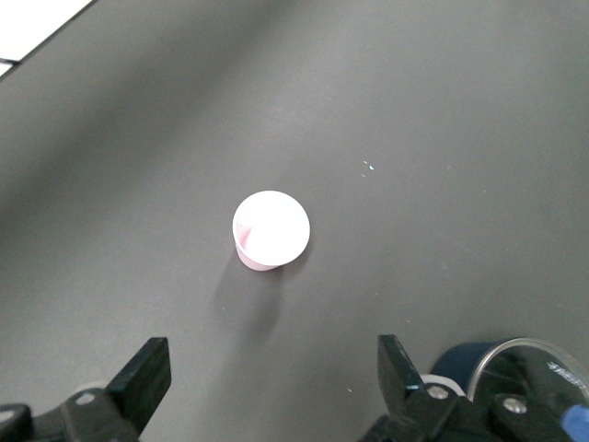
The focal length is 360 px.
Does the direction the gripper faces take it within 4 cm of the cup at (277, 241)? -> Yes.
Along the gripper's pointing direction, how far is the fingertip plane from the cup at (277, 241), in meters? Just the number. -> 0.263
